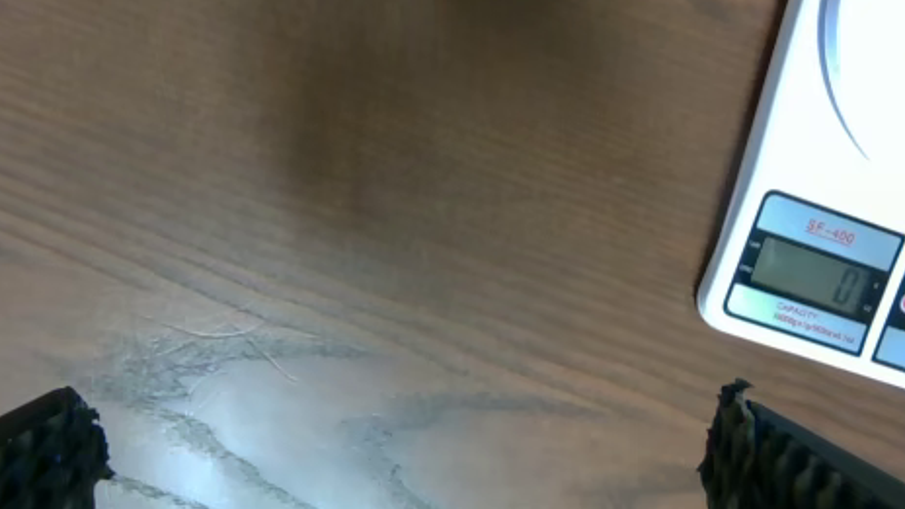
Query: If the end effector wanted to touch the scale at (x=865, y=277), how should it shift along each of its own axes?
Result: Right: 19.3 centimeters, down: 6.8 centimeters, forward: 15.5 centimeters.
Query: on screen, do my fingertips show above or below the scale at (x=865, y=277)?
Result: Below.
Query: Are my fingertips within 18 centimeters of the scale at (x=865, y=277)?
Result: Nope.
